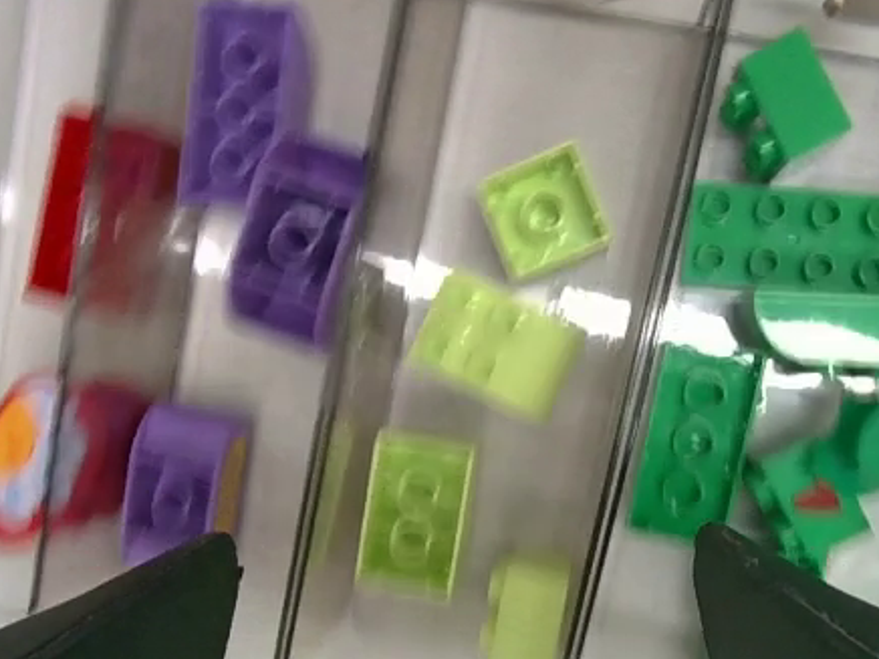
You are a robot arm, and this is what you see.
**Question:** A crop window starts centred on the image; to move it farther from the purple lego at (253, 89), should it slide right or left?
**Answer:** right

**Question:** Suppose a calibration error shifted a marker from the green lego brick at (539, 204) to the purple lego at (253, 89). In which direction is the shift, left or right?
**Answer:** left

**Question:** If you pan a magnifier downward starting at the photo's top edge, which of the green lego brick at (539, 204) or the purple lego at (253, 89) does it pass over first?
**Answer:** the purple lego

